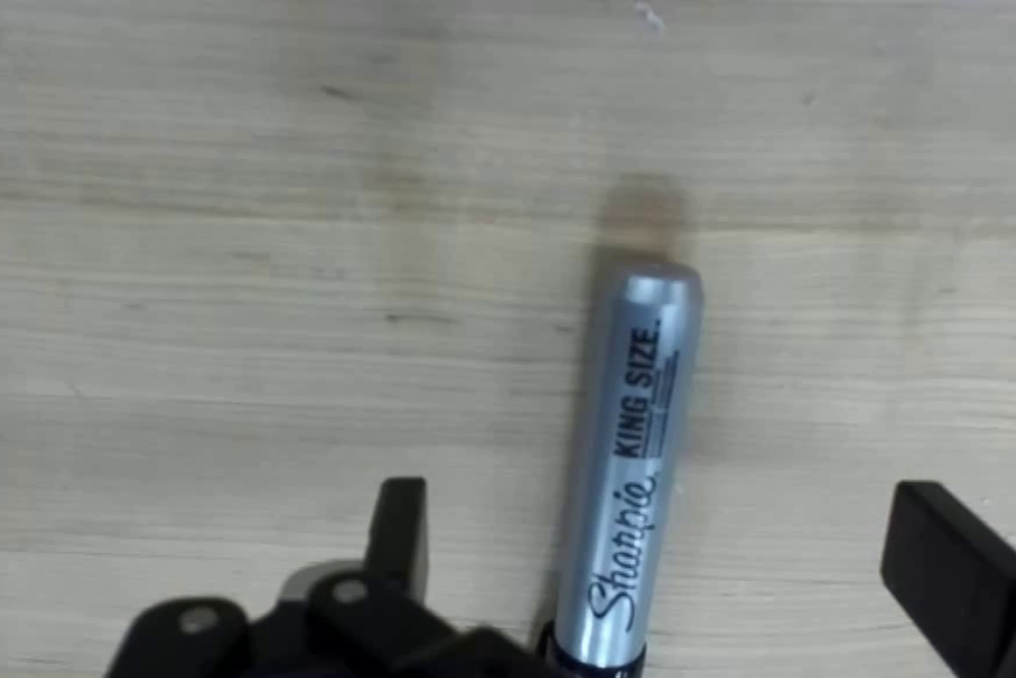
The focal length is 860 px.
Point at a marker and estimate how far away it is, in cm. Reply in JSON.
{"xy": [647, 313], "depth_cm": 16.3}
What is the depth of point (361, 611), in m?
0.110
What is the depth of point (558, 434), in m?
0.195
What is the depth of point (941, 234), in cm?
17.4
